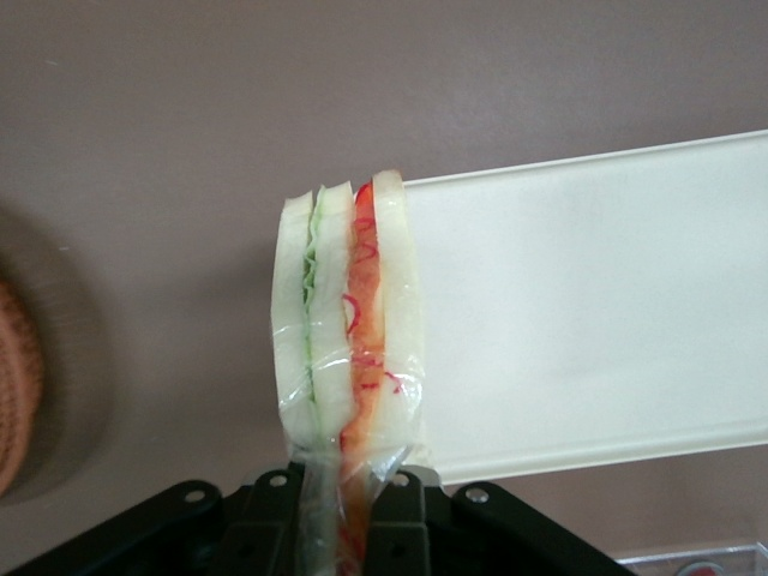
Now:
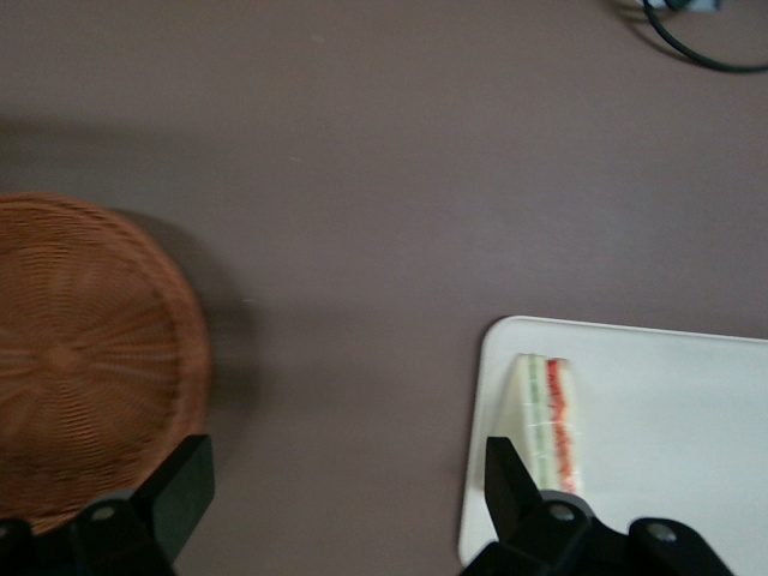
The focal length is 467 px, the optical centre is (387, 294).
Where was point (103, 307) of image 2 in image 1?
out of view
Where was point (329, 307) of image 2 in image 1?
[155, 236]
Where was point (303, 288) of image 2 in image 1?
[118, 222]
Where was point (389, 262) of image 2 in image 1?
[204, 165]
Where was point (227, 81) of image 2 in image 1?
out of view
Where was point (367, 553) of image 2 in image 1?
hidden
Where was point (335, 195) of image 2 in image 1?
[115, 99]
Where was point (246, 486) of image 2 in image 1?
[136, 448]
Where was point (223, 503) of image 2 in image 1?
[119, 470]
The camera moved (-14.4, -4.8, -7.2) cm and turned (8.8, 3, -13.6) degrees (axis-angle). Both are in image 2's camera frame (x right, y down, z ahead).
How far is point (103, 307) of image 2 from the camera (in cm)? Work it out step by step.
In image 1: out of view, so can't triangulate
Depth by eye ≈ 42.7 cm
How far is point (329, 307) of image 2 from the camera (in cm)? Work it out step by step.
In image 1: (155, 236)
Lens distortion: small
Without the rotation = (155, 236) rotated by (-8.8, -3, 13.6) degrees = (140, 250)
Shift in x = 140 - 329 = -189 px
Pixels from centre = 140 - 387 = -247 px
Depth = (focal length * move right - pixels from centre * move ahead) / shift = (467 * (-14.4) - (-247) * (-7.2)) / (-189) = (-6724.8 - 1778.4) / (-189) = -8503.2 / (-189) = 45.0 cm
